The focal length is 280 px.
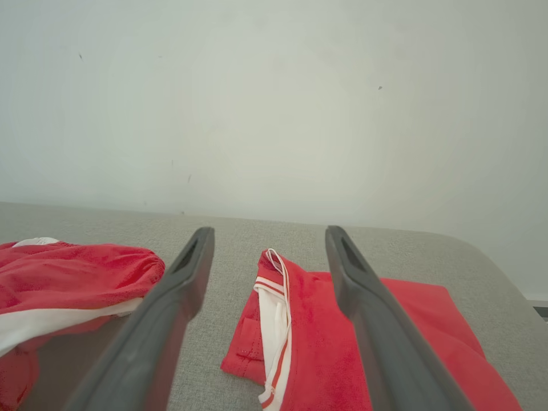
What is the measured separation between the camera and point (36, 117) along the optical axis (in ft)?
1.881

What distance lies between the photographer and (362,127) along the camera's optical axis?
0.516m

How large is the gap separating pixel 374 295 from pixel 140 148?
2.002 ft

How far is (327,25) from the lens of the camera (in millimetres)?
451

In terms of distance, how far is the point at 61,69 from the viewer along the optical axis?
0.523 metres

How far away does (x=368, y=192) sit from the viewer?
573 millimetres

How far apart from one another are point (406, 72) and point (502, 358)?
16.92 inches

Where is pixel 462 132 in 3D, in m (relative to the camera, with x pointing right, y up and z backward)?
(0.346, 0.133, -0.500)

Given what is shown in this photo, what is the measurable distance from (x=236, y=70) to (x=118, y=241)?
13.52 inches

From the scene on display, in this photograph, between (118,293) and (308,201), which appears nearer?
(118,293)

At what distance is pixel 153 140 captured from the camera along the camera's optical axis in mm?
570

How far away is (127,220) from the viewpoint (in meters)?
0.439

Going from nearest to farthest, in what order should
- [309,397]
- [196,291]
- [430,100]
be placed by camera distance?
[196,291], [309,397], [430,100]

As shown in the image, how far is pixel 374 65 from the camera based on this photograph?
18.45 inches

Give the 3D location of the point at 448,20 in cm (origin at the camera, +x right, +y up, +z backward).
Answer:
(27.8, 29.6, -42.8)

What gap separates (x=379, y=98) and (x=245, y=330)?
17.45 inches

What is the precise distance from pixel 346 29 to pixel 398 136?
0.207 m

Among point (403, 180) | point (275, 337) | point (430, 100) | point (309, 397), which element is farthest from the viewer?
point (403, 180)

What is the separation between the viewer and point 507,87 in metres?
0.460

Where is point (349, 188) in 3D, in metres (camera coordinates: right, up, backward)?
(0.155, 0.036, -0.574)

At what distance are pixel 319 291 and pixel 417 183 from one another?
39.3 centimetres

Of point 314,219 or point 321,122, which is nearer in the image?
point 321,122

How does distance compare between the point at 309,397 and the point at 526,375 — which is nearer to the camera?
the point at 309,397
